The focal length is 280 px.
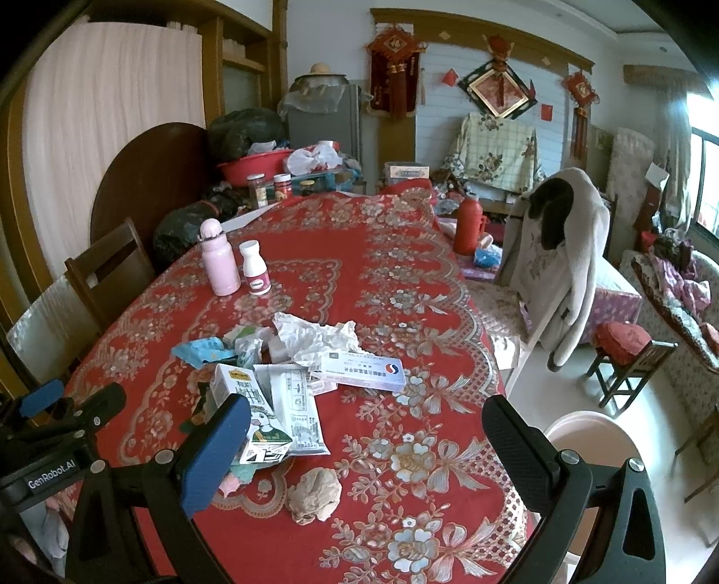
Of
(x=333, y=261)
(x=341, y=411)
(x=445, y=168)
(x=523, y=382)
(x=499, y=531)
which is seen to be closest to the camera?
(x=499, y=531)

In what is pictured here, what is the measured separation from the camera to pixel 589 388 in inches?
44.78

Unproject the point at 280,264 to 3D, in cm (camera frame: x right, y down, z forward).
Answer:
(-19.9, -13.6, 65.6)

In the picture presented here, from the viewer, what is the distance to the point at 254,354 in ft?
1.24

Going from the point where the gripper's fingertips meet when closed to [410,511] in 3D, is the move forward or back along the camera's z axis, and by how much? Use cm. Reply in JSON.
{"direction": "forward", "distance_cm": 10.2}

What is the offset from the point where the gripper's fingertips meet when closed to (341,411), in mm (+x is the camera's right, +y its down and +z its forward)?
(-26, 77, 204)

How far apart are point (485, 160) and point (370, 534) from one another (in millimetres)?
2979

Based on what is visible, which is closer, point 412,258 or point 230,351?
point 230,351

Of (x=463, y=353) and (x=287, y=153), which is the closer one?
(x=463, y=353)

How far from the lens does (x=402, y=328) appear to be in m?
0.46

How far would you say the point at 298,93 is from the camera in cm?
145.9

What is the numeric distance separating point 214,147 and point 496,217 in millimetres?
2518

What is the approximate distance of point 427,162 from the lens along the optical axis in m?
2.44

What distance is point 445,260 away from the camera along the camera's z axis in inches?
25.70

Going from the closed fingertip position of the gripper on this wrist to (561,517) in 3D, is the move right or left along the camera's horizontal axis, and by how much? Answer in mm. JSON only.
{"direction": "right", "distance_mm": 47}

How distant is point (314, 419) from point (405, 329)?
0.22 meters

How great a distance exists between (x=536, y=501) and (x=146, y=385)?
515 mm

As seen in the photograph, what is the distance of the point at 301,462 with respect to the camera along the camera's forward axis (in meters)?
0.28

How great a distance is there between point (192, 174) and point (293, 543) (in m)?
1.68

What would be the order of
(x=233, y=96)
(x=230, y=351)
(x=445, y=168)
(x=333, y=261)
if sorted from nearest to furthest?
(x=230, y=351) < (x=333, y=261) < (x=233, y=96) < (x=445, y=168)

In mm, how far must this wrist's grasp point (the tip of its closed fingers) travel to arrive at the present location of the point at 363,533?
192

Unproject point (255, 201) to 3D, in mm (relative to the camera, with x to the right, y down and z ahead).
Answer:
(-412, -463, 963)

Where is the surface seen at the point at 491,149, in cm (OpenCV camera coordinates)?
(129.7, -169.0, 215.4)

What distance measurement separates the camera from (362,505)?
239mm

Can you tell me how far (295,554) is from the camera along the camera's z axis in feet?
0.64

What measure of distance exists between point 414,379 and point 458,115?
2852 millimetres
